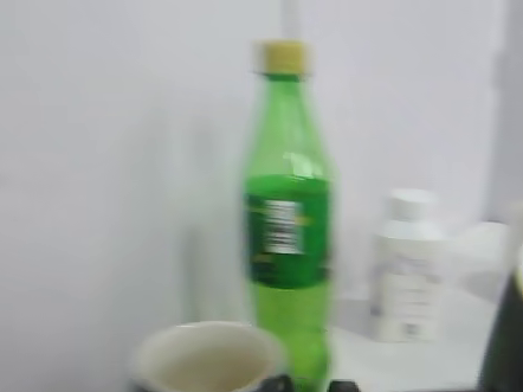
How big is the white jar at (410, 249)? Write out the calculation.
Actual size ≈ 12.6 cm
Opposite edges: (404, 341), (414, 190)
Apparent size = √((414 - 404)² + (341 - 190)²) = 151 px
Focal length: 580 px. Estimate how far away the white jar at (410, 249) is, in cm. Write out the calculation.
Depth = focal length · actual size / apparent size = 580 · 12.6 / 151 = 48.4 cm
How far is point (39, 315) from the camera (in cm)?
35.5
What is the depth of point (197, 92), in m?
0.403
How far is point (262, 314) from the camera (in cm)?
38.2
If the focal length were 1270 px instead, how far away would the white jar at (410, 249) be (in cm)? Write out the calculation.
Depth = focal length · actual size / apparent size = 1270 · 12.6 / 151 = 106.0 cm
